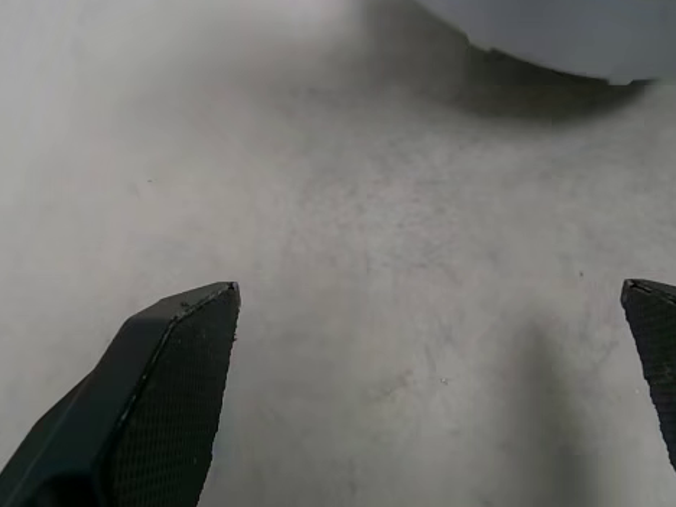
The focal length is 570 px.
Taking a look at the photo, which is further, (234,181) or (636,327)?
(234,181)

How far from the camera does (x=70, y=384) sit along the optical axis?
10.5cm

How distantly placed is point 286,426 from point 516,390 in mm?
40

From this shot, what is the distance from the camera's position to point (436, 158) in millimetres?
124

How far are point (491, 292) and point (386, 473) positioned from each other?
0.039 m

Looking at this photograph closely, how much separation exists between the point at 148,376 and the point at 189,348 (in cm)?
1.2

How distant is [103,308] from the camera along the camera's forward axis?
0.375 ft

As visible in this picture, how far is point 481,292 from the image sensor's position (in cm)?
10.9

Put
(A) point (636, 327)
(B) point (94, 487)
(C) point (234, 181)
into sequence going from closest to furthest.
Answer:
(B) point (94, 487) < (A) point (636, 327) < (C) point (234, 181)

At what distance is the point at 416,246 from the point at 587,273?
33mm

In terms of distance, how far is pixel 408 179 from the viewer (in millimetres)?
123

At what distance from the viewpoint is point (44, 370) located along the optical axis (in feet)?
0.353

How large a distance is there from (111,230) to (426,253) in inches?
2.65

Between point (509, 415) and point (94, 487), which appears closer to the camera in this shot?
point (94, 487)

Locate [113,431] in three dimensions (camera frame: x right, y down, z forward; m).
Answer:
(-0.022, 0.017, 0.056)

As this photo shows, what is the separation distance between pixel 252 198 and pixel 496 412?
0.067 meters

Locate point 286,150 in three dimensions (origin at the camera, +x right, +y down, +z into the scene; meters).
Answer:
(-0.012, -0.023, 0.131)

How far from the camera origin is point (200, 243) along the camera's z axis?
12.1 centimetres

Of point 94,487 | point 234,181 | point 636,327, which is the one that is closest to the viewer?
point 94,487

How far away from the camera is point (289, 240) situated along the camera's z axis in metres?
0.119

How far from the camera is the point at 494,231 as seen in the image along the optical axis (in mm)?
115

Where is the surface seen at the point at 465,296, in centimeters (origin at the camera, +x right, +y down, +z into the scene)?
(2.5, 0.8, 10.9)
